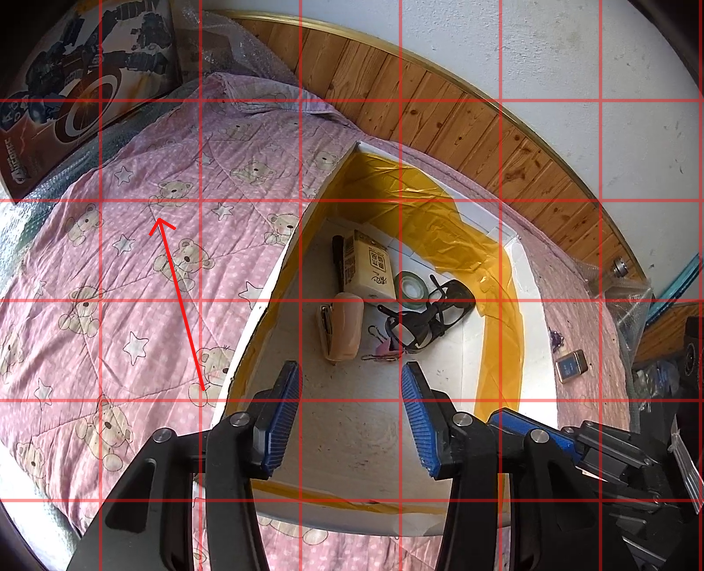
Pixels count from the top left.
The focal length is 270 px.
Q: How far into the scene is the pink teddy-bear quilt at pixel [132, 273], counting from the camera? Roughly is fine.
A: 209 mm.
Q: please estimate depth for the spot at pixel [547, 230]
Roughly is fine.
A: 629 mm.
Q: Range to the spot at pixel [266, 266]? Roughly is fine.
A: 275 mm.
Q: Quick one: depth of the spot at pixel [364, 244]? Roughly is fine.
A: 289 mm.
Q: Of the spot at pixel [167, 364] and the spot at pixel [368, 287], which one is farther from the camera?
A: The spot at pixel [368, 287].
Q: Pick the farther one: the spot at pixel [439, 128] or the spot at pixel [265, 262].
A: The spot at pixel [439, 128].
